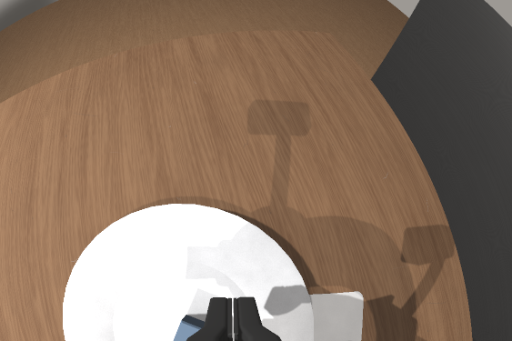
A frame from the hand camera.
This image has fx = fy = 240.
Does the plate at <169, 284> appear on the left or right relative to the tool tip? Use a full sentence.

Relative to the end effector, the plate at <169, 284> falls on the left.

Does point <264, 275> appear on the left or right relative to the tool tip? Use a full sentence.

Relative to the end effector, point <264, 275> falls on the right.

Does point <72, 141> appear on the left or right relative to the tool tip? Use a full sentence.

Relative to the end effector, point <72, 141> falls on the left.

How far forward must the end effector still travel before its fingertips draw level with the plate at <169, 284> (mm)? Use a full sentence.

The forward offset of the plate at <169, 284> from the gripper's fingertips along the gripper's axis is 46 mm.

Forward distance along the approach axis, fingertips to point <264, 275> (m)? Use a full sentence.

Measured along the approach axis, the fingertips are short of point <264, 275> by 0.048 m.

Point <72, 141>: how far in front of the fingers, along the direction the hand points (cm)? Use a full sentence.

The approach depth from the fingertips to point <72, 141> is about 12.7 cm.

